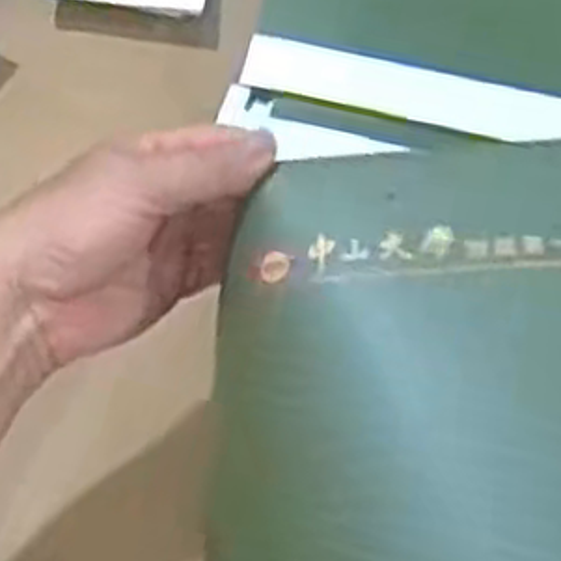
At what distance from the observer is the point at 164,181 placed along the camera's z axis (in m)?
0.42

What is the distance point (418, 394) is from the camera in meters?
0.41

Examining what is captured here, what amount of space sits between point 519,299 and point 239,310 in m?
0.10

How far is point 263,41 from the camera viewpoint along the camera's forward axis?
2.089ft

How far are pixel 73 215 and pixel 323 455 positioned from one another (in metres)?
0.12

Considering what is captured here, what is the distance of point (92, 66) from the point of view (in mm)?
668

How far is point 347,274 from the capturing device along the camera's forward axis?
0.42 metres

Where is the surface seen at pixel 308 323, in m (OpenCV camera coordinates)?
(0.009, 0.015, 0.421)

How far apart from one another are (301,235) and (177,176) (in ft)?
0.15

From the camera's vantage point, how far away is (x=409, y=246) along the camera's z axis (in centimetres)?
41.8

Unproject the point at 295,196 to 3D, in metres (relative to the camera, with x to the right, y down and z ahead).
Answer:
(0.005, -0.029, 0.430)

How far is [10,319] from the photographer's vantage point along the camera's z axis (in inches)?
16.00

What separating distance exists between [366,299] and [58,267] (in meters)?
0.10

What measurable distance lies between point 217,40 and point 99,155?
0.27 metres

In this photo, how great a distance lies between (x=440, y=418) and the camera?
0.41 metres

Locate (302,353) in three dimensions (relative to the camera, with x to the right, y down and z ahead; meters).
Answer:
(0.007, 0.025, 0.421)

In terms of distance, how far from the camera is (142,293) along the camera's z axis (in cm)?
44.6
